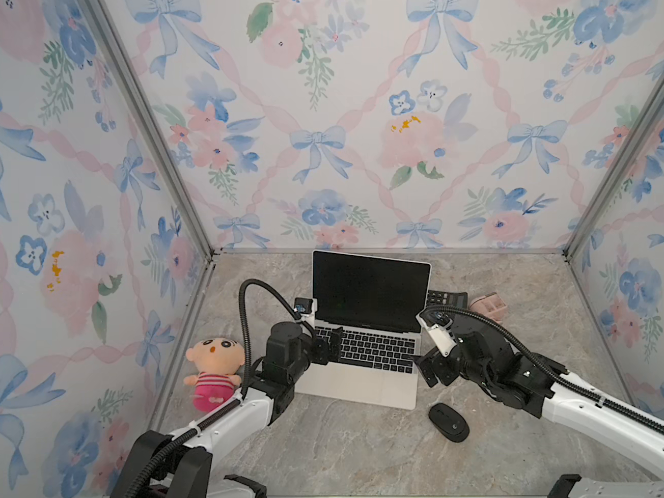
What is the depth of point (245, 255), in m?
1.221
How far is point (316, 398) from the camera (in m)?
0.916
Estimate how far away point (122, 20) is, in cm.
76.4
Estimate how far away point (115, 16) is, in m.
0.764
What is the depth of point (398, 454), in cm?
84.0
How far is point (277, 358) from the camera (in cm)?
66.2
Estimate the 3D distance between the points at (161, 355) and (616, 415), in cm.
100.6
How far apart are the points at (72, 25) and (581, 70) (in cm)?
103.4
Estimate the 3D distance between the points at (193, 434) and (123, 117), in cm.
76.1
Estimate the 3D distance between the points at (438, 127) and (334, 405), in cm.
73.0
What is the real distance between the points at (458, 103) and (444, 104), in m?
0.034
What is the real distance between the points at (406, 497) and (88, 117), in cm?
99.6
